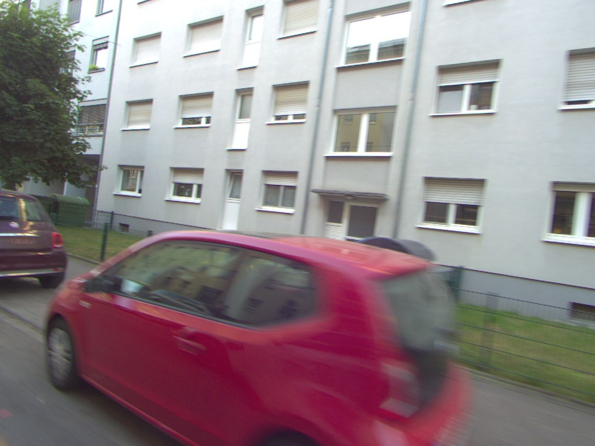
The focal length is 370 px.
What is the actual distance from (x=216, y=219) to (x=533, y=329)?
10080 millimetres

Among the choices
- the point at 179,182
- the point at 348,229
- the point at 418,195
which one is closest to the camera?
the point at 418,195

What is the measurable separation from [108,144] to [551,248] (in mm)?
17641

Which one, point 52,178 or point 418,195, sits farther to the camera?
point 52,178

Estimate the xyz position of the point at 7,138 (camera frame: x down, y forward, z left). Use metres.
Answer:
(-2.43, 11.15, 8.69)

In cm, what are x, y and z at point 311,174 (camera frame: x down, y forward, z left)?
(-143, 1138, -44)

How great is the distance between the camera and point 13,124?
1122 centimetres

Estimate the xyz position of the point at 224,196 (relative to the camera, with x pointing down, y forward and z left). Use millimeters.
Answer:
(-947, 13456, 2660)

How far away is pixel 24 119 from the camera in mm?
11157

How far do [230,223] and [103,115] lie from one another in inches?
394

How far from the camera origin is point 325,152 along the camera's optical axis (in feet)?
36.9

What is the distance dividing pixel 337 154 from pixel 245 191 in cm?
347

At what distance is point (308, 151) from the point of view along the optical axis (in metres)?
11.6

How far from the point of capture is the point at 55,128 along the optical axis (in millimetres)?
11426

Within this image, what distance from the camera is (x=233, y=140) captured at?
13508 mm

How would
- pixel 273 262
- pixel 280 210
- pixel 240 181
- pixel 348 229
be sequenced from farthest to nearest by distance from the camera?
pixel 240 181 → pixel 280 210 → pixel 348 229 → pixel 273 262

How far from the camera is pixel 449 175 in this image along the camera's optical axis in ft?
30.3

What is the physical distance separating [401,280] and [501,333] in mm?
5286

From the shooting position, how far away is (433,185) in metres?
9.64

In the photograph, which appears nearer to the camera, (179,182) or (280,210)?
(280,210)

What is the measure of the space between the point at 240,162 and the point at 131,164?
626 cm

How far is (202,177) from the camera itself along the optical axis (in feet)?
46.3
